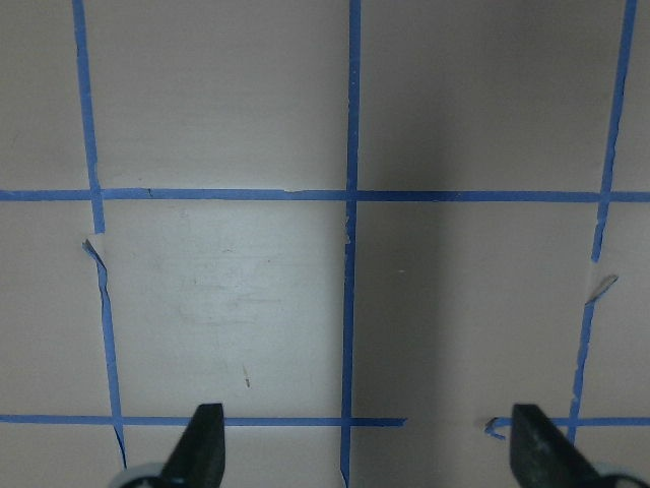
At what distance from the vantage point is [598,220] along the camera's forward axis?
0.454m

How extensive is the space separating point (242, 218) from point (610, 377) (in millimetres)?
415

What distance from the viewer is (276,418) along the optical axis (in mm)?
498

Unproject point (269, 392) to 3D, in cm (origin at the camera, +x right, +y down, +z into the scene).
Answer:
(-6.3, 15.6, 49.1)

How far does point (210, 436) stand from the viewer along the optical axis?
13.0 cm

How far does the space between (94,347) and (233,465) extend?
0.193 meters

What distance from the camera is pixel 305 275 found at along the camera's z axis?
1.520 feet

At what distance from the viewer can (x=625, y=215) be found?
0.454 m

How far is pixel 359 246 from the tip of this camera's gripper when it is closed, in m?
0.303

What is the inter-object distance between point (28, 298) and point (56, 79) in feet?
0.700

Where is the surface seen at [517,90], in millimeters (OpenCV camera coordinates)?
(171, -139, 427)

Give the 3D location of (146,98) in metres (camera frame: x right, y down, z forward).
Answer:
(-0.165, -0.131, 0.425)

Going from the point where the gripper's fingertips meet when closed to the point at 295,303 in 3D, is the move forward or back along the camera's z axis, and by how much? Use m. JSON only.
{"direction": "forward", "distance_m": 0.309}

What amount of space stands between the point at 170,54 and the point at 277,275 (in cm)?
22.3

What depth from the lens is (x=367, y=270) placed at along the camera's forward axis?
46.3 centimetres

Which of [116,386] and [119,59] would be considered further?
[116,386]

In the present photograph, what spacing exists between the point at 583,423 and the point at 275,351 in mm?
339

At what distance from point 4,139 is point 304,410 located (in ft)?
1.282

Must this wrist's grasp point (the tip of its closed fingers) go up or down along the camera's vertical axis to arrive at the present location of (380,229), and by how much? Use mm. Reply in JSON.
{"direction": "up", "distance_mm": 72}

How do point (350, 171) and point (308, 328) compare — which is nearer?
point (350, 171)

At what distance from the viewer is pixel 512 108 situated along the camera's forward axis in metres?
0.431

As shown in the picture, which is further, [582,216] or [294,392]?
[294,392]

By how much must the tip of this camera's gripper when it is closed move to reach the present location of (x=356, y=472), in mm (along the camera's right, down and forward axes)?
(18, 192, 352)

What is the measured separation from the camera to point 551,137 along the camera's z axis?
437 mm

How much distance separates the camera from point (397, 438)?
1.654 feet
